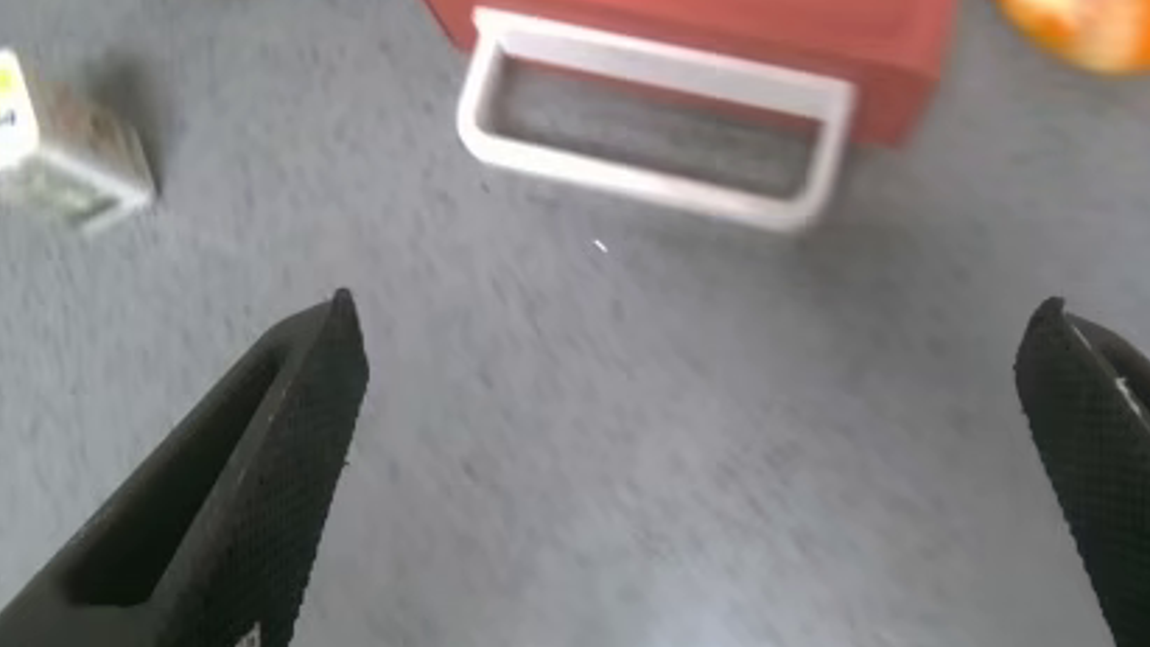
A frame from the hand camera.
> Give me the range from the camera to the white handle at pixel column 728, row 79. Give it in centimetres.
34.6 centimetres
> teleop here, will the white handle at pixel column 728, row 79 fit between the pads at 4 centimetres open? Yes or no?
no
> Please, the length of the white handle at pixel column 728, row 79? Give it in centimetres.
15.1 centimetres
